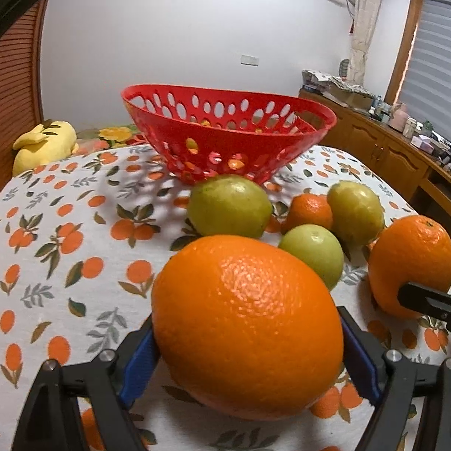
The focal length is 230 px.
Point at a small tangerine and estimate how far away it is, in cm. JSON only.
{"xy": [310, 213], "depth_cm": 18.6}
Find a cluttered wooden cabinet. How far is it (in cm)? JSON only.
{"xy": [403, 156], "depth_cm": 114.9}
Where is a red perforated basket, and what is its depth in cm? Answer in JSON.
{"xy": [254, 148], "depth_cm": 16.9}
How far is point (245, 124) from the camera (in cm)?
33.0
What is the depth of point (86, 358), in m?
0.104
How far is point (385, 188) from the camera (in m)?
0.374
